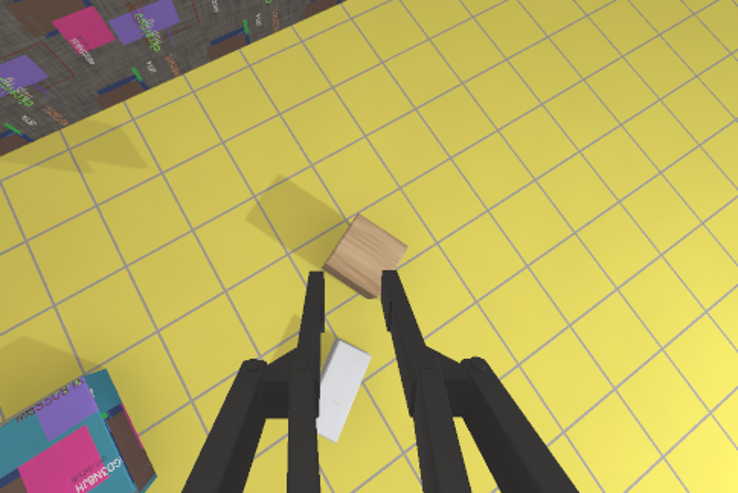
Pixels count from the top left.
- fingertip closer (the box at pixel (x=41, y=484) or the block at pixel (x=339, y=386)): the block
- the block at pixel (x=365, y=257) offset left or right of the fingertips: 1.1 cm right
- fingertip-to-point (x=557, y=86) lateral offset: 18.2 cm right
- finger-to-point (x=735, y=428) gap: 30.4 cm
